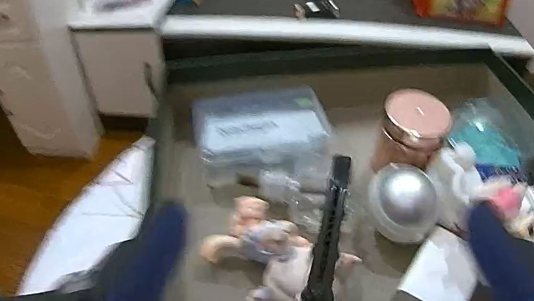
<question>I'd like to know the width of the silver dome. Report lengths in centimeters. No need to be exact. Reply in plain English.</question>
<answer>Around 4 cm, I'd say.</answer>
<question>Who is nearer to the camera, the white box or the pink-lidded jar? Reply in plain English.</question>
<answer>The white box, I think.</answer>
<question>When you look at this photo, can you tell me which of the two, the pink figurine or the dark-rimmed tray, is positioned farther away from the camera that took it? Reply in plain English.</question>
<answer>That would be the dark-rimmed tray.</answer>
